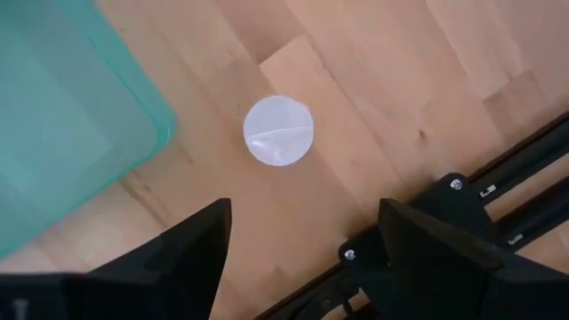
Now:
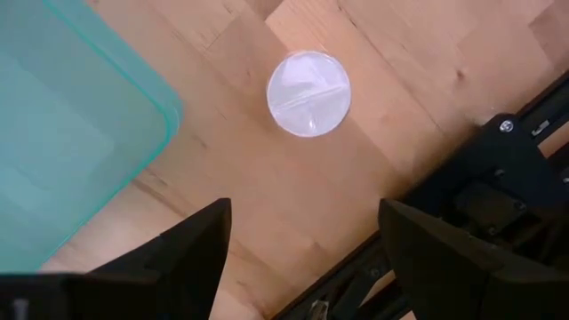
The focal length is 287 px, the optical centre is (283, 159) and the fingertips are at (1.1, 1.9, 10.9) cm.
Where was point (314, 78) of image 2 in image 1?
[283, 118]
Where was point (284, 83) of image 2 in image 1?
[259, 117]
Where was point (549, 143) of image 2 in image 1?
[498, 206]
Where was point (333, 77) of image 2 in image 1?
[299, 120]
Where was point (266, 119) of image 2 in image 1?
[242, 145]
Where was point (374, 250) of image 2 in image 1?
[329, 282]
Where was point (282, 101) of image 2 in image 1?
[255, 132]
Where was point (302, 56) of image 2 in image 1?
[277, 99]
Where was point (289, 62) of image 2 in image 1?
[265, 102]
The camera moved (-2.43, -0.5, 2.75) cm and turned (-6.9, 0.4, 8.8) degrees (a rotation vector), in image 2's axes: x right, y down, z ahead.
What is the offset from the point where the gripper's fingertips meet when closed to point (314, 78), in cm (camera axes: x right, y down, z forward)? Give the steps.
Match in image 1: (283, 118)
Lens distortion: small
Without the rotation = (283, 118) rotated by (6.9, -0.4, -8.8) degrees = (272, 83)
Parallax in x = 272 − 314 = -42 px
Pixels from centre = 272 − 283 = -11 px
Depth = (focal length × move right − pixels from centre × move ahead) / parallax = (287 × (-2.43) − (-11) × 2.75) / (-42) = (-697.41 − (-30.25)) / (-42) = -667.16 / (-42) = 15.9 cm
Right of the camera = (x − centre x) × depth / focal length = (314 − 283) × 15.9 / 287 = 1.7 cm
Down from the camera = (y − centre y) × depth / focal length = (78 − 159) × 15.9 / 287 = -4.5 cm
Offset = (right, down, depth) − fingertips = (1.7, -4.5, 15.9) − (1.1, 1.9, 10.9) = (0.6, -6.4, 5.0) cm
If I closed now, would that point be between the fingertips? no
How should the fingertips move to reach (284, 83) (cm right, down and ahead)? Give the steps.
Match in image 1: (259, 117)
Lens distortion: small
Without the rotation = (259, 117) rotated by (6.9, -0.4, -8.8) degrees = (247, 85)
Parallax in x = 247 − 284 = -37 px
Pixels from centre = 247 − 283 = -36 px
Depth = (focal length × move right − pixels from centre × move ahead) / parallax = (287 × (-2.43) − (-36) × 2.75) / (-37) = (-697.41 − (-99)) / (-37) = -598.41 / (-37) = 16.2 cm
Right of the camera = (x − centre x) × depth / focal length = (284 − 283) × 16.2 / 287 = 0.1 cm
Down from the camera = (y − centre y) × depth / focal length = (83 − 159) × 16.2 / 287 = -4.3 cm
Offset = (right, down, depth) − fingertips = (0.1, -4.3, 16.2) − (1.1, 1.9, 10.9) = (-1.0, -6.2, 5.3) cm
If I closed now, would that point be between the fingertips? no
